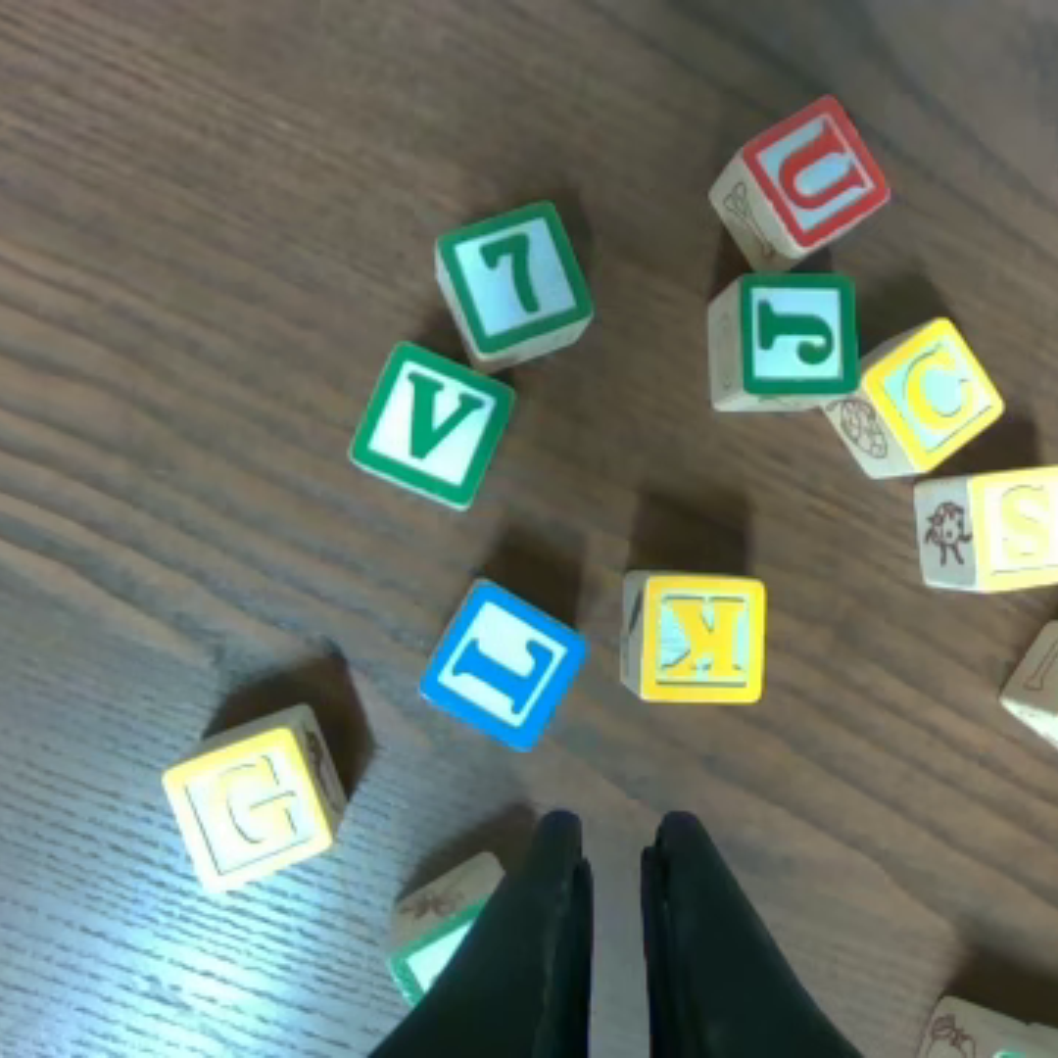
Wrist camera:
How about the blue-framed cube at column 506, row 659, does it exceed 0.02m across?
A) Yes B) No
A

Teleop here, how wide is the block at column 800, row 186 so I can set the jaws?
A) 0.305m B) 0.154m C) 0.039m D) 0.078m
C

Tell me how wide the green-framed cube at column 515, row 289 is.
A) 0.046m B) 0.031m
B

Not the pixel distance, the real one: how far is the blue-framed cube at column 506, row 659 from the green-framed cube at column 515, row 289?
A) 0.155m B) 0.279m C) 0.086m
C

